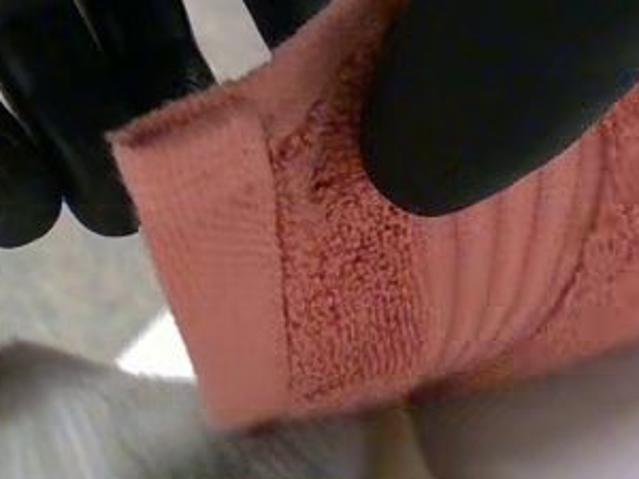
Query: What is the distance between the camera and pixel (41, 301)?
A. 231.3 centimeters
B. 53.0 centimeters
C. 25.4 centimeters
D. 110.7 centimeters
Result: B
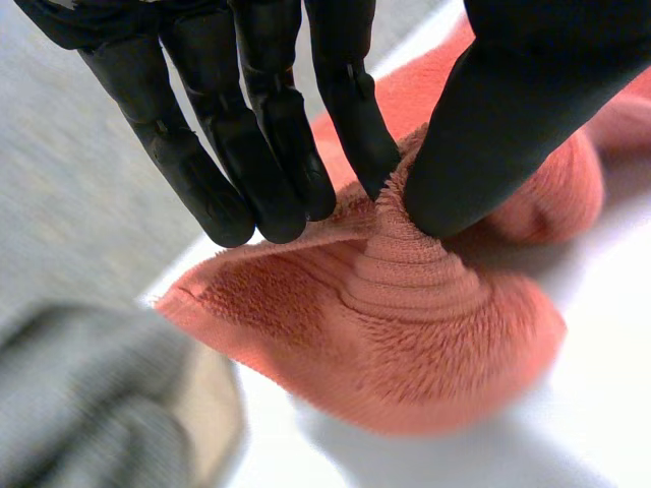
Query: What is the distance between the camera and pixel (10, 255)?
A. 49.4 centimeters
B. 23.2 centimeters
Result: A
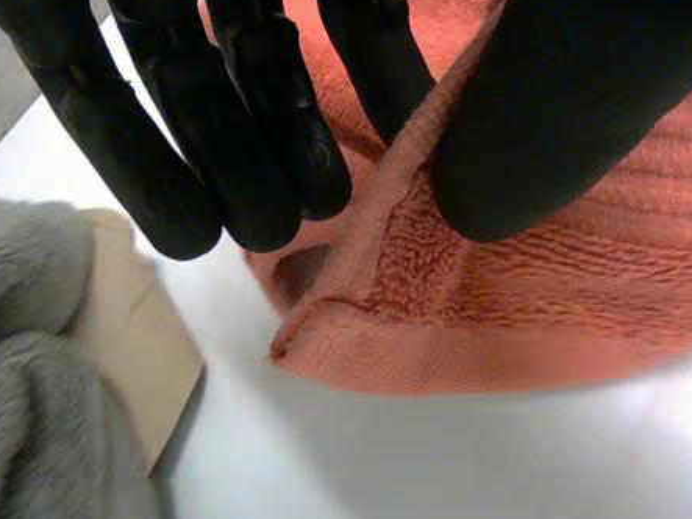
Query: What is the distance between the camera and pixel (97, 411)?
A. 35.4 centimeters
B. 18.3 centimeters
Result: B
